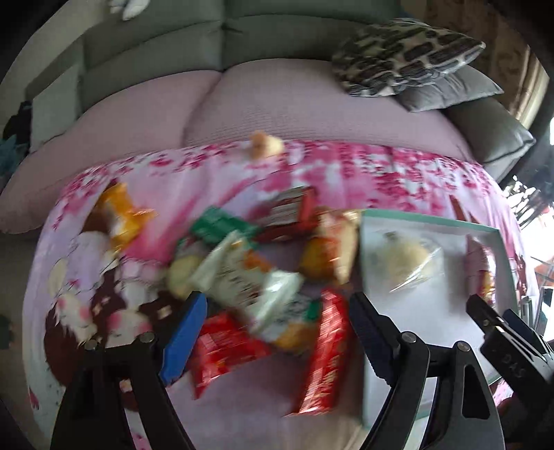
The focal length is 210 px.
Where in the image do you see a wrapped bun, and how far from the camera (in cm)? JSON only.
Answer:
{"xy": [332, 246], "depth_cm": 18.8}

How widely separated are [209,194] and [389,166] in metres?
0.279

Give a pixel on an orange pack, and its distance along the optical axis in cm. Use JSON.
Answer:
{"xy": [122, 214], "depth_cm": 19.6}

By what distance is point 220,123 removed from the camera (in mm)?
367

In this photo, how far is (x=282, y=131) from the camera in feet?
1.139

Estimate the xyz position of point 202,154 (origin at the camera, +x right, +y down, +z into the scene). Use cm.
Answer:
(-11.8, -13.4, 30.7)

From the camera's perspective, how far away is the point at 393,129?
348 mm

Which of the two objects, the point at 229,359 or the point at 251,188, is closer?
the point at 229,359

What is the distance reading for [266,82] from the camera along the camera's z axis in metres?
0.432

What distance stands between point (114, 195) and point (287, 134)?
293 mm

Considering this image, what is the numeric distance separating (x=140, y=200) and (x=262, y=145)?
0.638ft

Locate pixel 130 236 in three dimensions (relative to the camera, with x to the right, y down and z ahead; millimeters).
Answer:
(-174, -2, 211)

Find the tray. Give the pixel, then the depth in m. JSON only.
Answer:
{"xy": [428, 221], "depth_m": 0.224}

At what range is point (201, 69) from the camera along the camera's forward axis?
608 mm

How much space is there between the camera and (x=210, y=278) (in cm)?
18.9

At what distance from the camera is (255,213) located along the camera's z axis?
9.97 inches

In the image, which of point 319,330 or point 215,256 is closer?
point 319,330

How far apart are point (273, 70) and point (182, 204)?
20.12 inches

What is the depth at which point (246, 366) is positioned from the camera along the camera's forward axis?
0.571ft
